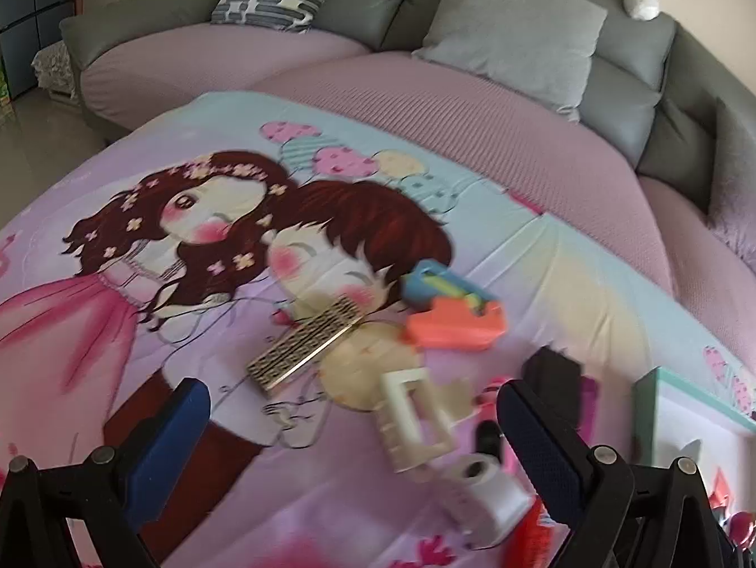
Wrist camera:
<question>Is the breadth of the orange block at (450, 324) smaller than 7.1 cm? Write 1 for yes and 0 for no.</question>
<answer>1</answer>
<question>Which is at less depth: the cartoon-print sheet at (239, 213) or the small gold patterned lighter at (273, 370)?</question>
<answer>The small gold patterned lighter is in front.</answer>
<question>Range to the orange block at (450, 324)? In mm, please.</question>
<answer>The depth is 204 mm.</answer>
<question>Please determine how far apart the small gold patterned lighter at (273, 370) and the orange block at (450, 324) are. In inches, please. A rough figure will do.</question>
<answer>About 4 in.</answer>
